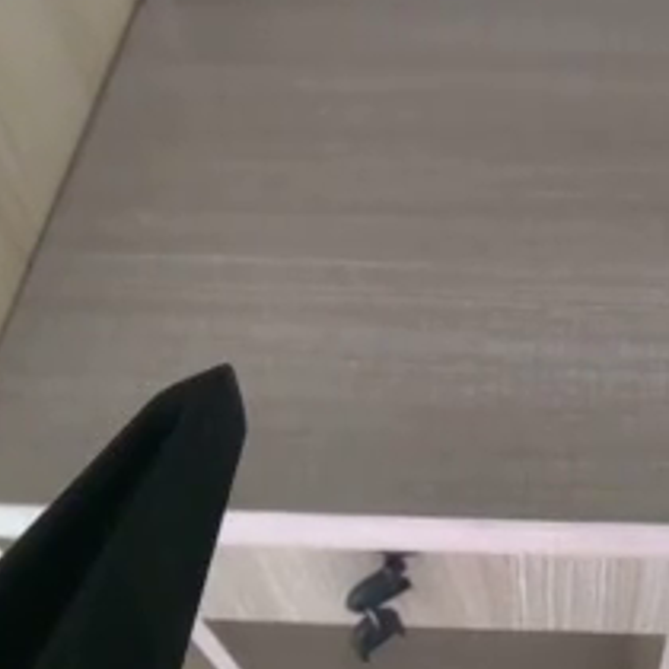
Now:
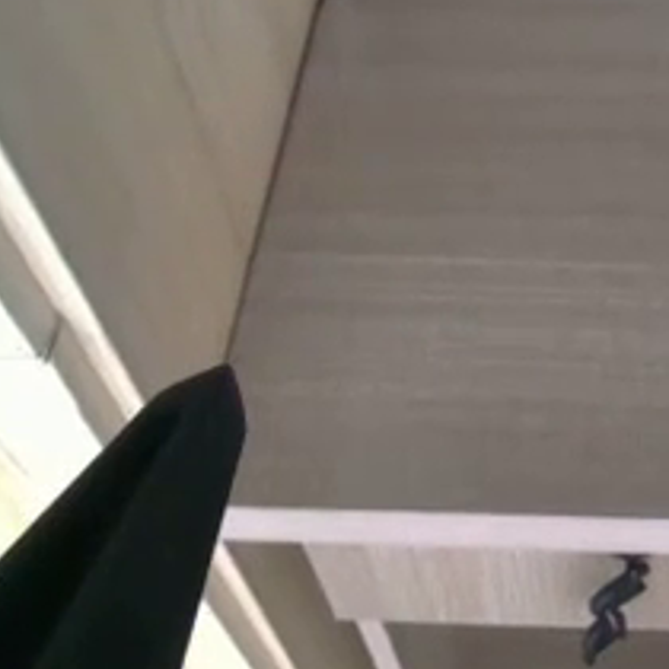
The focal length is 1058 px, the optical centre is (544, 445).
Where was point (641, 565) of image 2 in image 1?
[399, 562]
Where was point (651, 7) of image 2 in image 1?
[469, 6]
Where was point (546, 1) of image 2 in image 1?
[365, 0]
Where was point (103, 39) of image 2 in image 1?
out of view
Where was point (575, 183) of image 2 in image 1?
[365, 181]
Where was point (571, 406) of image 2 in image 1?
[327, 403]
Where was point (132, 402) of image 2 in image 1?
out of view
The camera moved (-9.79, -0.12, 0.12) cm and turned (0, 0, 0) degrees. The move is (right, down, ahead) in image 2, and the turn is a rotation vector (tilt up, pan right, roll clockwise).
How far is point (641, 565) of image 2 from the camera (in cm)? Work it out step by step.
In image 1: (399, 562)
Lens distortion: small
Without the rotation = (399, 562) rotated by (0, 0, 0) degrees = (399, 562)
Disparity in x = 399 - 641 = -242 px
Pixels from centre = 399 - 544 = -145 px
Depth = (focal length × move right - pixels from centre × move ahead) / disparity = (1058 × (-9.79) - (-145) × 0.12) / (-242) = (-10357.82 - (-17.4)) / (-242) = -10340.42 / (-242) = 42.7 cm
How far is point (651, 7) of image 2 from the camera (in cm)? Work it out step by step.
In image 1: (469, 6)
Lens distortion: small
Without the rotation = (469, 6) rotated by (0, 0, 0) degrees = (469, 6)
Disparity in x = 469 - 651 = -182 px
Pixels from centre = 469 - 544 = -75 px
Depth = (focal length × move right - pixels from centre × move ahead) / disparity = (1058 × (-9.79) - (-75) × 0.12) / (-182) = (-10357.82 - (-9)) / (-182) = -10348.82 / (-182) = 56.9 cm
